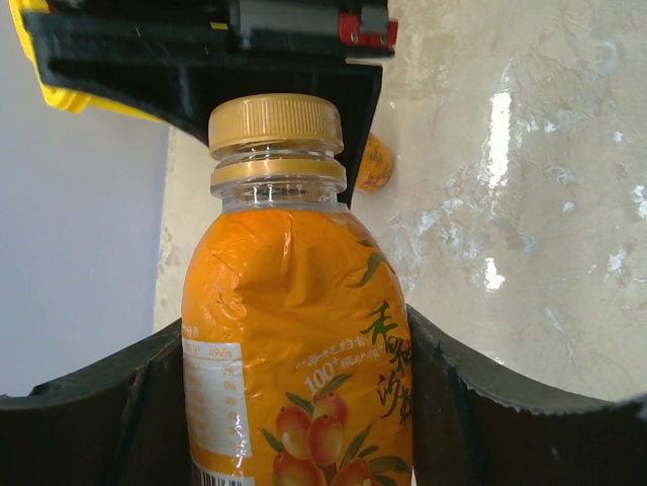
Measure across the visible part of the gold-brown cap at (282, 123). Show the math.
True size ≈ 3.6 cm
Edges: (209, 125), (339, 123)
Size in the image = √((339 − 209)² + (125 − 123)²) = 130 px
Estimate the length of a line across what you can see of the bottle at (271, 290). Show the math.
True size ≈ 5.7 cm
Edges: (184, 291), (399, 289)
Size in the image = √((399 − 184)² + (291 − 289)²) = 215 px
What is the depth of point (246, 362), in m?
0.088
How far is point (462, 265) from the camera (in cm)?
39.8
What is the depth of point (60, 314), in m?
0.550
